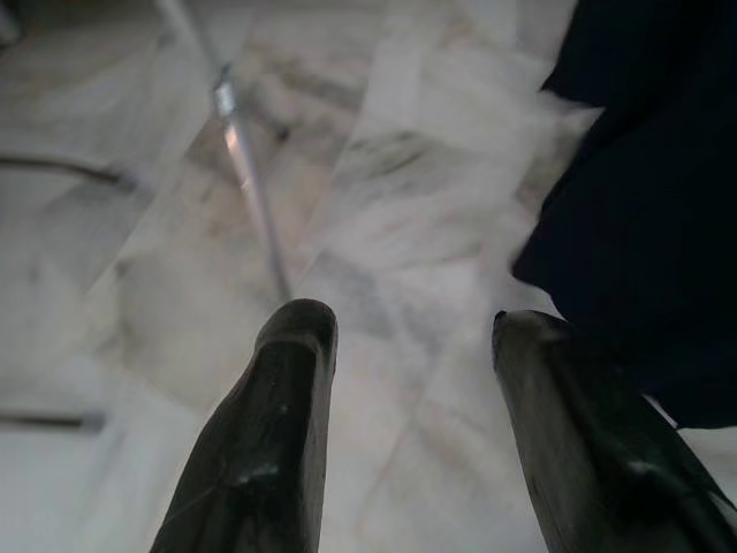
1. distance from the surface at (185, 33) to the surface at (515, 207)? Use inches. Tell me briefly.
Looks like 24.1 inches.
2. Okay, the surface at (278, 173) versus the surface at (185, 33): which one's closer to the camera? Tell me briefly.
Pretty sure it's the surface at (185, 33).
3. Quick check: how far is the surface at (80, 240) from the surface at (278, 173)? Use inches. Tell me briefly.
My estimate is 15.5 inches.
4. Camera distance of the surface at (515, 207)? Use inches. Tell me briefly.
Close to 34.2 inches.
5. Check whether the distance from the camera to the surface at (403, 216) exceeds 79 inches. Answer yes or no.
no
